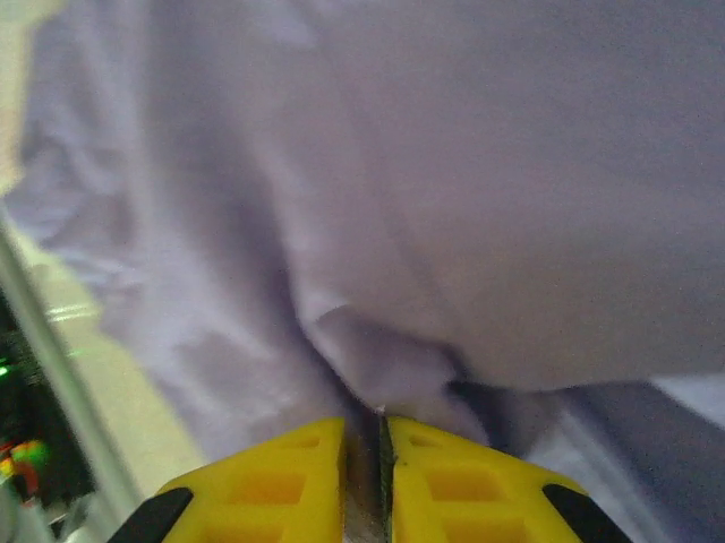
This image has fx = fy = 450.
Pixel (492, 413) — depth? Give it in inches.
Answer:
4.0
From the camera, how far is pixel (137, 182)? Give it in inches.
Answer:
6.5
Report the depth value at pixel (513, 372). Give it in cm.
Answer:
9.7
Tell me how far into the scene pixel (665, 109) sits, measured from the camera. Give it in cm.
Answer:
7.8
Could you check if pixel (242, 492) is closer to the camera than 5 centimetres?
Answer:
no
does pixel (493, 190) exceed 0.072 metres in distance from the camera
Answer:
yes
